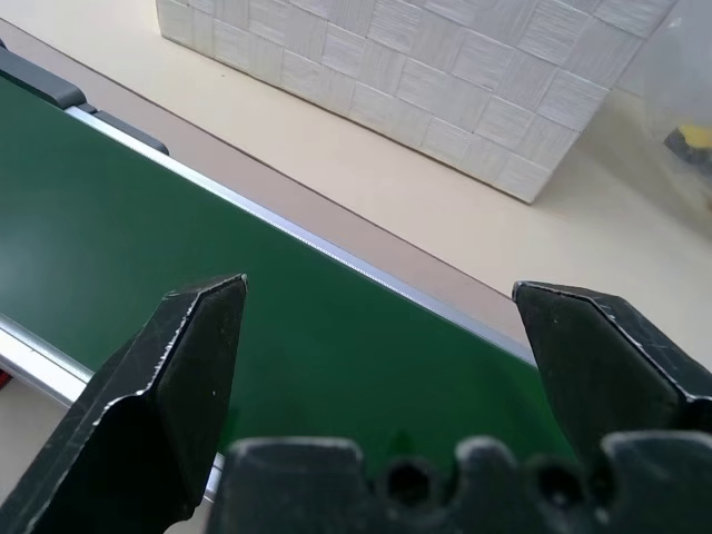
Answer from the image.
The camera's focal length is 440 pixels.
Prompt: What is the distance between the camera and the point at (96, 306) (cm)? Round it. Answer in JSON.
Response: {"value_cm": 12}

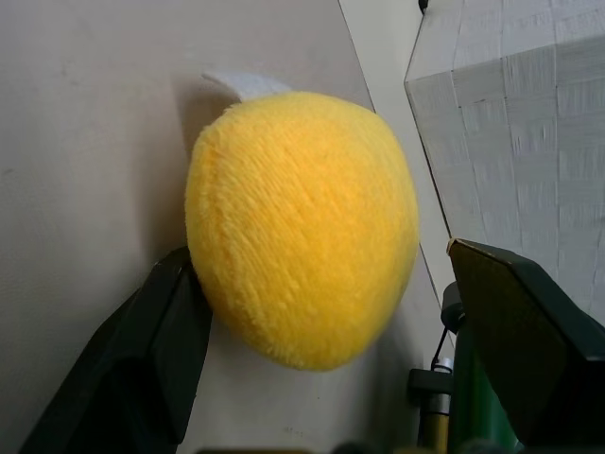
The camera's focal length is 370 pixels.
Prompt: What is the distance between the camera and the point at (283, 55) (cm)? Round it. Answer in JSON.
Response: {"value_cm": 14}

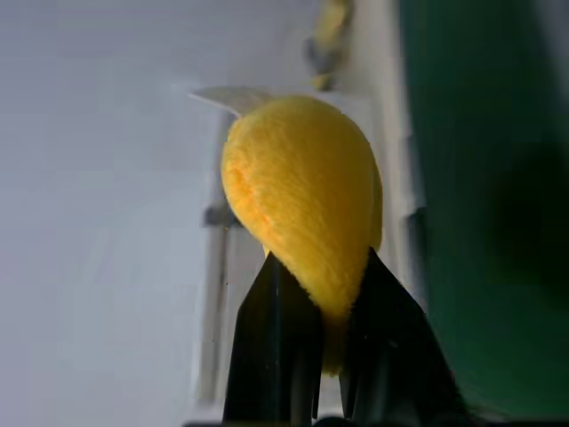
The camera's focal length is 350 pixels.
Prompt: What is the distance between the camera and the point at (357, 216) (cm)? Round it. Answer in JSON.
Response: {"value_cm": 7}

